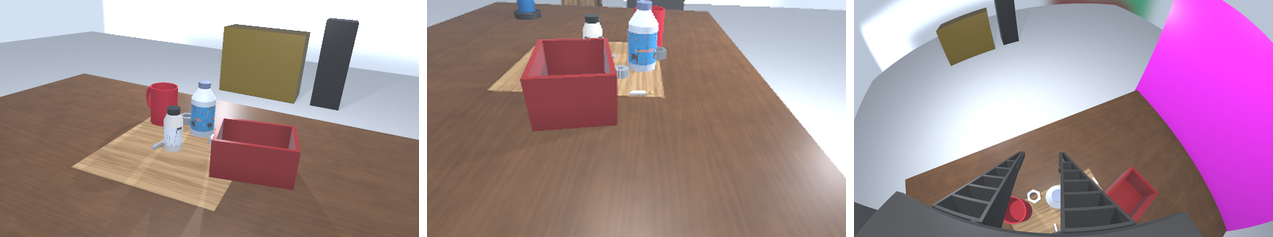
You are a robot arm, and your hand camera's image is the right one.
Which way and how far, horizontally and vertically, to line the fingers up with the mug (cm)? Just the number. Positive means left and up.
11.4, -30.4

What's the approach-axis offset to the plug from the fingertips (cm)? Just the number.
25.0

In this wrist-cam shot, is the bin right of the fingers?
Yes

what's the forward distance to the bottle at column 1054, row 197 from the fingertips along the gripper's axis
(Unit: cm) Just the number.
11.8

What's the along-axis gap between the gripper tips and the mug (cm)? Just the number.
16.8

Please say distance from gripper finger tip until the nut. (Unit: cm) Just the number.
33.5

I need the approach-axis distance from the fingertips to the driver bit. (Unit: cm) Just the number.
13.2

